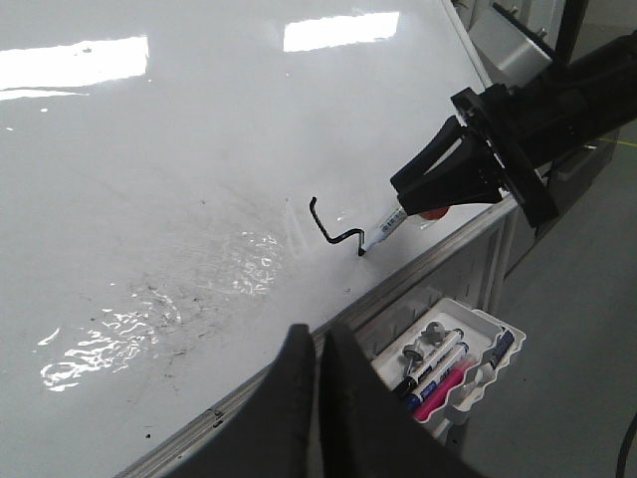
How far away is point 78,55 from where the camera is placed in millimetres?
320

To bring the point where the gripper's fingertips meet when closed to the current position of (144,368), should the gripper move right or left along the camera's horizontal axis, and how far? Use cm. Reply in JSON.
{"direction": "left", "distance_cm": 10.2}

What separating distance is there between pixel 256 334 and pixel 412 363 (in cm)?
29.0

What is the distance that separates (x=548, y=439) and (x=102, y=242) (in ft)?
4.75

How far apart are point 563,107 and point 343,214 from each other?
187mm

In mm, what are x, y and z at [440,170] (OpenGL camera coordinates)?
(90, 36, -365)

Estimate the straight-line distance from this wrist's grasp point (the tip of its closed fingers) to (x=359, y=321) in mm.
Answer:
289

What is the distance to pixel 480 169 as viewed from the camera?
35.4cm

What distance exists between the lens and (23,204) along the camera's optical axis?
0.906 ft

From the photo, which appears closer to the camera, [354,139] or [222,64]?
[222,64]

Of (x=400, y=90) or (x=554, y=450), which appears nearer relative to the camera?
(x=400, y=90)

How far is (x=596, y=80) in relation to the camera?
322mm

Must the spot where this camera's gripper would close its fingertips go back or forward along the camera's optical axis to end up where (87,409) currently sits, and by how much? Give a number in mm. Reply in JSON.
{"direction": "forward", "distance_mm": 149}

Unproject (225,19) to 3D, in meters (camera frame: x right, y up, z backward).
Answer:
(-0.077, 0.165, -0.408)

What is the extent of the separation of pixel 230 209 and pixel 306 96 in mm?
144

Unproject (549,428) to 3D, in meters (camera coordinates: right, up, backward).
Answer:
(0.652, -0.592, -1.400)

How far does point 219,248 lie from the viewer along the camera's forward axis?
1.131 ft

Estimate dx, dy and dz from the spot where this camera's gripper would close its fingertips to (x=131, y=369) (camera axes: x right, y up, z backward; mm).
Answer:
(-108, -54, -169)

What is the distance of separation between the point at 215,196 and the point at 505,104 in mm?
217

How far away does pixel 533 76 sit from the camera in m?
0.33

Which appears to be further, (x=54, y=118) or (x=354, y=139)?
(x=354, y=139)

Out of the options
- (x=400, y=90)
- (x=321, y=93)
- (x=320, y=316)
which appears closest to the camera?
(x=320, y=316)

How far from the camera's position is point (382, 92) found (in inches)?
20.36

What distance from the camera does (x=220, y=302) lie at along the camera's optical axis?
333mm

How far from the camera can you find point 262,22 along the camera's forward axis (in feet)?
1.43

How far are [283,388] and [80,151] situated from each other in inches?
10.72

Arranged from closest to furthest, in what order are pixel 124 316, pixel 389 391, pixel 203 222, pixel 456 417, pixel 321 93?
pixel 389 391 < pixel 124 316 < pixel 203 222 < pixel 321 93 < pixel 456 417
